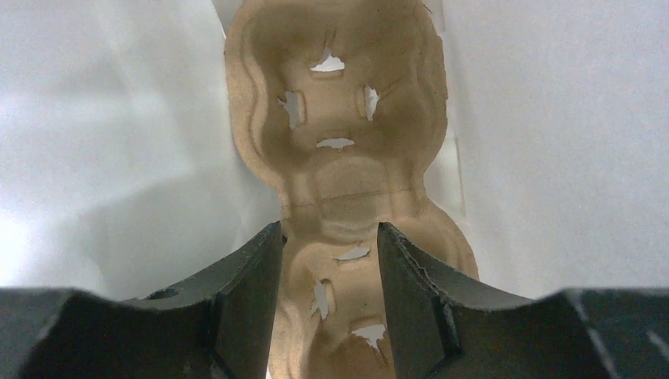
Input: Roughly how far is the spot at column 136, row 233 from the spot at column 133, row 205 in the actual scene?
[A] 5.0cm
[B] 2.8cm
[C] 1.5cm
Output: C
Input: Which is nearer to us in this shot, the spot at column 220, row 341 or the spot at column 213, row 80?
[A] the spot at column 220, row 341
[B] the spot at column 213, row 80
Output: A
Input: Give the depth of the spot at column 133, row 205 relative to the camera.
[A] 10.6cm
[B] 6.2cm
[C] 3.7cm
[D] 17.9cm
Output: D
